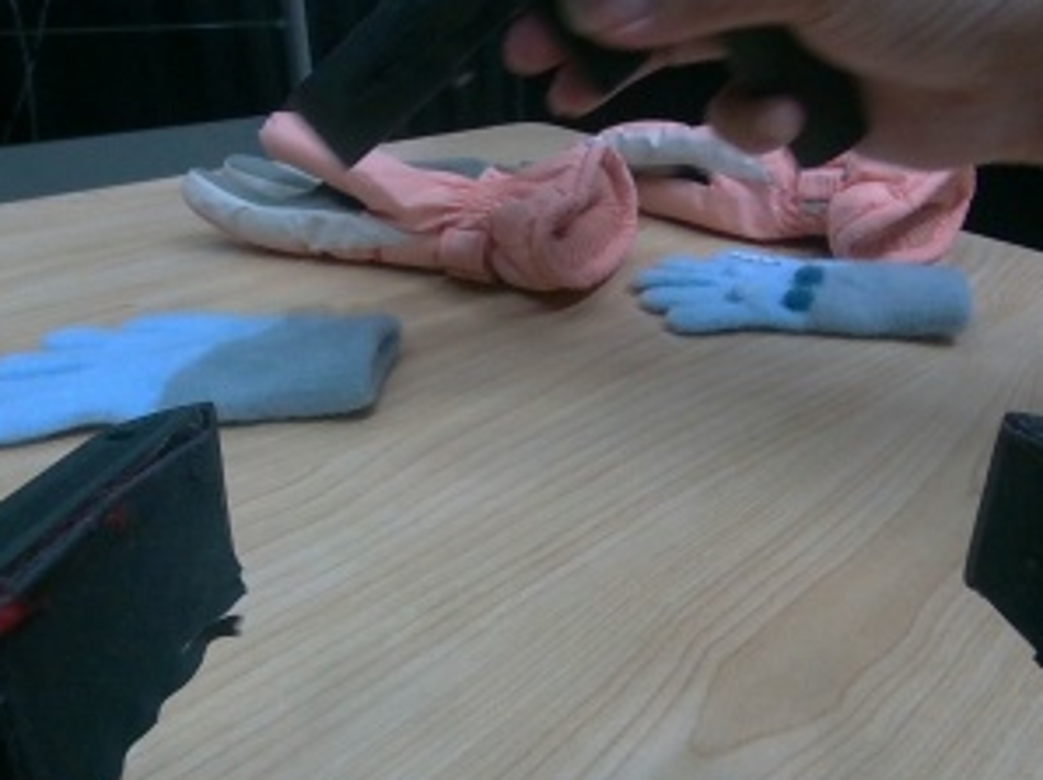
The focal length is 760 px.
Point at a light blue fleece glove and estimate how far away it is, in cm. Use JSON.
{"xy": [736, 292], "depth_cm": 31.7}
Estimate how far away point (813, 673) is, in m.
0.162
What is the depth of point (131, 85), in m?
1.423
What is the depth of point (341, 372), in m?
0.243
